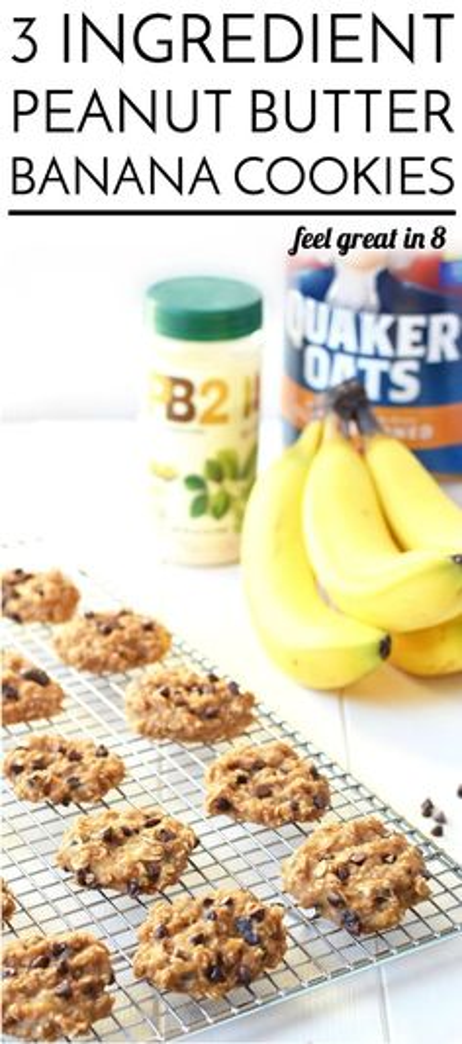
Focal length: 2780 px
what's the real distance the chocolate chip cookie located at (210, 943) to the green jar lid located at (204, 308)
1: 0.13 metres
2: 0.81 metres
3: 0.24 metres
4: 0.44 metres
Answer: 4
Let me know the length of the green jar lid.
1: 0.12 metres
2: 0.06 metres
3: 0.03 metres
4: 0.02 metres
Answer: 2
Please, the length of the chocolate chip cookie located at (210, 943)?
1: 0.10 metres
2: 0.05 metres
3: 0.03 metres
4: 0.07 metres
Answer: 4
